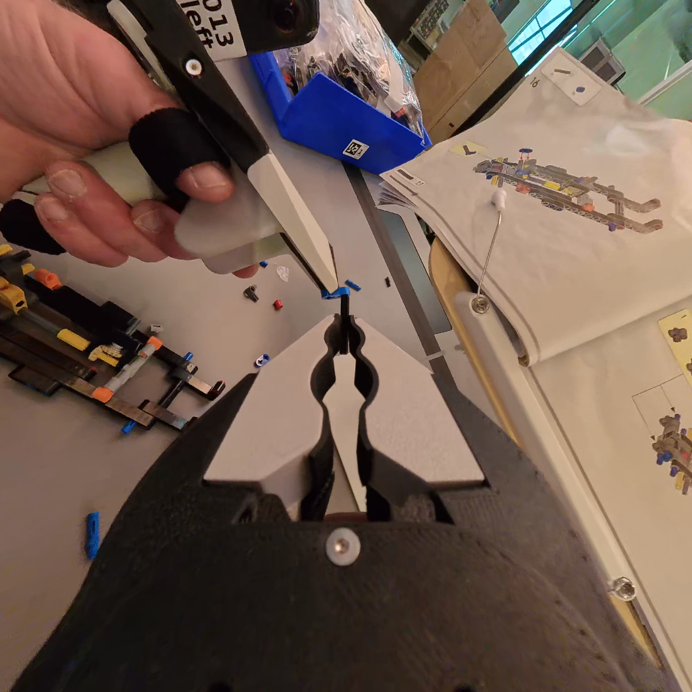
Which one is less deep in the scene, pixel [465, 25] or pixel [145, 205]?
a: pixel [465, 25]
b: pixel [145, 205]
b
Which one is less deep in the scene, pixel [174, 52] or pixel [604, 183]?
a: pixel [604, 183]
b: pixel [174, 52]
b
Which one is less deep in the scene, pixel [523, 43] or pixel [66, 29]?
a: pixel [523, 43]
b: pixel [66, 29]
b
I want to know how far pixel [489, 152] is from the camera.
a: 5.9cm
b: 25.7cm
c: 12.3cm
b
